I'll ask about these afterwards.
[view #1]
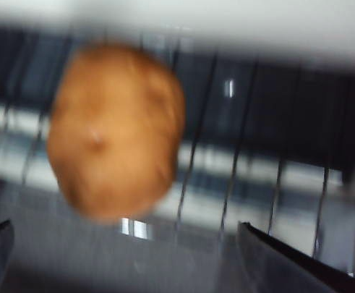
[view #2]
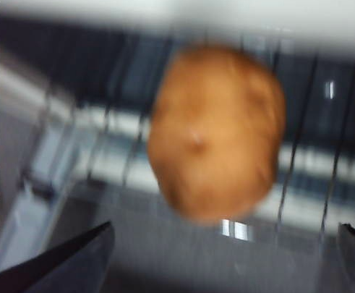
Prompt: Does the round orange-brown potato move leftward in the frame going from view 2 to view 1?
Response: Yes.

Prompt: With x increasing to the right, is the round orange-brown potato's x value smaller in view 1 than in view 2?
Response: Yes.

